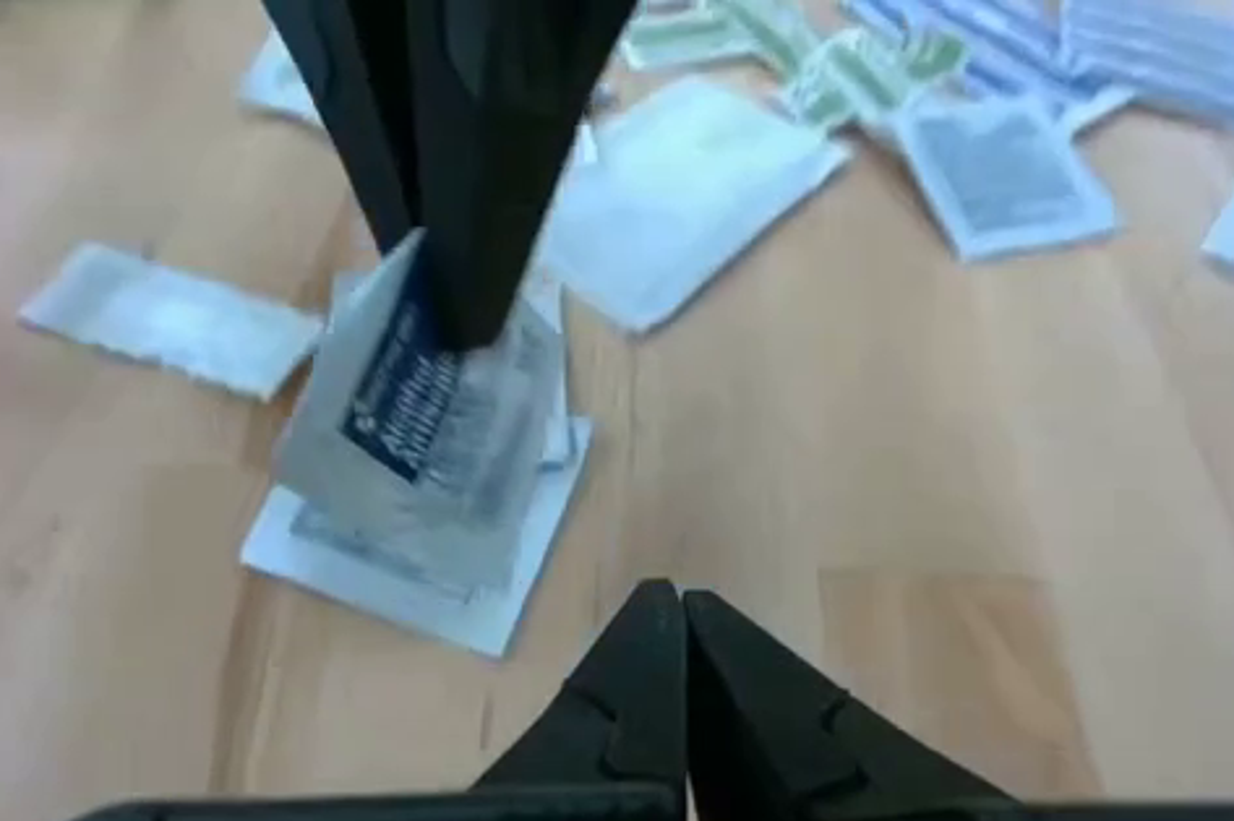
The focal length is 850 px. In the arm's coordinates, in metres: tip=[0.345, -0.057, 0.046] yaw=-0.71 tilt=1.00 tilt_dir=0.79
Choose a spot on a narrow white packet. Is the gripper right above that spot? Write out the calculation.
Narrow white packet: pixel (131, 308)
Going straight down, the gripper lands at: (654, 724)
Offset right in the picture ≈ -0.109 m
Offset up in the picture ≈ 0.084 m
Picture right, in the arm's axes = (cos(yaw), sin(yaw)) = (cos(-0.71), sin(-0.71)) = (0.758, -0.652)
Picture up, in the arm's axes = (-sin(yaw), cos(yaw)) = (0.652, 0.758)
Move = offset right × picture right + offset up × picture up = -0.109 × (0.758, -0.652) + 0.084 × (0.652, 0.758) = (-0.028, 0.135) m
Goal = tip + move = (0.345, -0.057) + (-0.028, 0.135) = (0.317, 0.078) m
Distance to move = √((-0.028)² + 0.135²) = 0.138 m
Lined up (within 0.02 m)? 0.138 ≥ 0.02, so no
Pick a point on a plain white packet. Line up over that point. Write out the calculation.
Plain white packet: pixel (705, 168)
Going straight down, the gripper lands at: (654, 724)
Offset right in the picture ≈ 0.016 m
Offset up in the picture ≈ 0.141 m
Picture right, in the arm's axes = (cos(yaw), sin(yaw)) = (cos(-0.71), sin(-0.71)) = (0.758, -0.652)
Picture up, in the arm's axes = (-sin(yaw), cos(yaw)) = (0.652, 0.758)
Move = offset right × picture right + offset up × picture up = 0.016 × (0.758, -0.652) + 0.141 × (0.652, 0.758) = (0.104, 0.096) m
Goal = tip + move = (0.345, -0.057) + (0.104, 0.096) = (0.449, 0.039) m
Distance to move = √(0.104² + 0.096²) = 0.142 m
Lined up before moving (within 0.02 m)? 0.142 ≥ 0.02, so no
